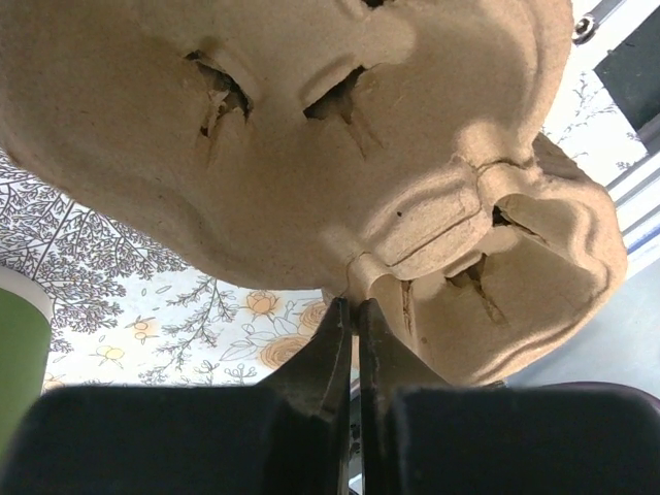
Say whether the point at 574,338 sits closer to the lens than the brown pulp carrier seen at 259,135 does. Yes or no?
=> no
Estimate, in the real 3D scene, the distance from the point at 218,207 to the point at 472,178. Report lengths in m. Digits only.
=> 0.070
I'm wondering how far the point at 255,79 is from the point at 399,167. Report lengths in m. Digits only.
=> 0.046
